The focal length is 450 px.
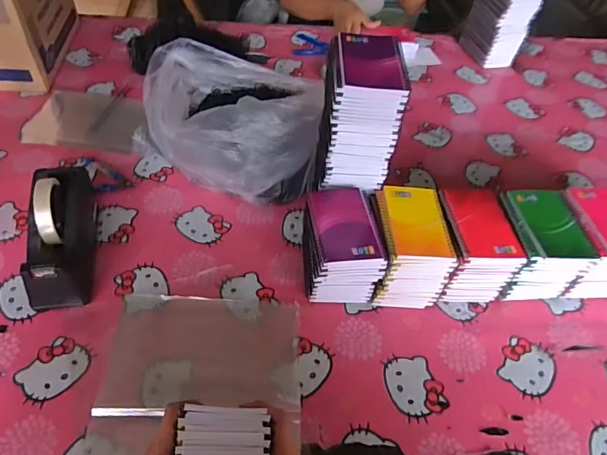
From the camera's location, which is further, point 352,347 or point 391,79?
point 352,347

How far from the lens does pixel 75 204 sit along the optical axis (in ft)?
2.10

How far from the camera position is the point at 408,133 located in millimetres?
989

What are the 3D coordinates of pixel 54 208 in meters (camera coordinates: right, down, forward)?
(-0.346, -0.026, 0.599)

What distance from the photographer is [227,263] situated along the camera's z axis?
2.289ft

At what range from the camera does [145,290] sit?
0.65 metres

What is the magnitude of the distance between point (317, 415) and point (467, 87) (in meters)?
0.92

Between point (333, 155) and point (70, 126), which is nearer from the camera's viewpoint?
point (333, 155)

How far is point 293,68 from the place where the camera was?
3.672 feet

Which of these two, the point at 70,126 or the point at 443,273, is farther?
the point at 70,126

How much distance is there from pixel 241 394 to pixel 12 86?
2.796ft

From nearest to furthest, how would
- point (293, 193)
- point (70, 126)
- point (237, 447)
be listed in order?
point (237, 447) → point (293, 193) → point (70, 126)

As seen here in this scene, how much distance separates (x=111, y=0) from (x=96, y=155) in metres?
1.68

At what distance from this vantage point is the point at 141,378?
1.858ft

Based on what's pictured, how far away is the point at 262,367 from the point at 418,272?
0.25 m

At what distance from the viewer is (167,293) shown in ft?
2.15

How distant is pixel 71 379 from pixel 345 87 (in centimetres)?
50.8

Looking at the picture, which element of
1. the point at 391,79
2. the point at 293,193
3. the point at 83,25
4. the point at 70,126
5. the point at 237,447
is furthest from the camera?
the point at 83,25

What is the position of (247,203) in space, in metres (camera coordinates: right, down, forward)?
(-0.101, -0.044, 0.790)

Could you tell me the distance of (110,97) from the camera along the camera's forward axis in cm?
99.9

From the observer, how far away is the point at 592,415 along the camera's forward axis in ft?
2.03

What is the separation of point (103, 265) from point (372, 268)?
406 mm

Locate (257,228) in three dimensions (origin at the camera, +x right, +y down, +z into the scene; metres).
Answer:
(-0.079, 0.001, 0.755)
